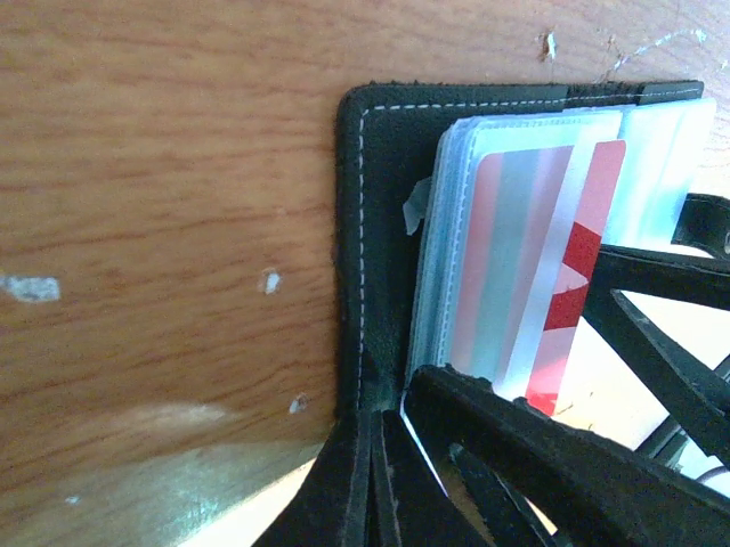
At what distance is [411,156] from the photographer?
7.8 cm

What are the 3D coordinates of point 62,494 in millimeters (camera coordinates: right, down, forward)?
(-42, 31, 62)

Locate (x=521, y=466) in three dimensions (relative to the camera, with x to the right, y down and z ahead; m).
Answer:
(0.025, 0.029, 0.068)

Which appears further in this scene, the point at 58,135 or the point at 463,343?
the point at 463,343

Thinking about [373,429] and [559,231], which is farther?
[559,231]

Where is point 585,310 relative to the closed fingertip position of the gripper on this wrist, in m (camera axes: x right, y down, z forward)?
(0.067, -0.024, 0.040)

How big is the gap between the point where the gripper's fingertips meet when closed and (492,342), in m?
0.04

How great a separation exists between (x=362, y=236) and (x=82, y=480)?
56mm

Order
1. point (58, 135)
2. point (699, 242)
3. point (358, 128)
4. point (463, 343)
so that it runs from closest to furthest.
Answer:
point (58, 135)
point (358, 128)
point (463, 343)
point (699, 242)

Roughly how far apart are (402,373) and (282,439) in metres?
0.03

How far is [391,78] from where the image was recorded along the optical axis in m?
0.07

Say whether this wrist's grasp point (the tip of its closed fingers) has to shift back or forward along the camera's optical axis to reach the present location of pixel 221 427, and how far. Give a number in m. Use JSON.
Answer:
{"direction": "back", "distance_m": 0.019}

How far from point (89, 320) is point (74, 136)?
0.02 m

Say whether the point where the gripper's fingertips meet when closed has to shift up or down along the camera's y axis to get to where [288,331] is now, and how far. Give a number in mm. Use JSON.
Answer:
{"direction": "up", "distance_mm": 25}

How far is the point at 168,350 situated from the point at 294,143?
0.04m

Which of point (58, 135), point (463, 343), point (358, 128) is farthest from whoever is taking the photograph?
point (463, 343)

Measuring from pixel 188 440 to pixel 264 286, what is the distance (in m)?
0.03

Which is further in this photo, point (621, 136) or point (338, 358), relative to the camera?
point (621, 136)

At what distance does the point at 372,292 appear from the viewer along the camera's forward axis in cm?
8.3

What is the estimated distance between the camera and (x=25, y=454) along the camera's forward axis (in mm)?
57

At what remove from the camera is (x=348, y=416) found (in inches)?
3.42

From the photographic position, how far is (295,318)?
79mm

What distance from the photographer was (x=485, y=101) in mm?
84

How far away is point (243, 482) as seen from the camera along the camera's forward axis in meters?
0.08

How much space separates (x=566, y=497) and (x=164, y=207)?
67 millimetres

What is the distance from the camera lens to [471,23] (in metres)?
0.08

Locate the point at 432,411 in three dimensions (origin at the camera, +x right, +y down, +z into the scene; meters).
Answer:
(0.014, 0.027, 0.086)
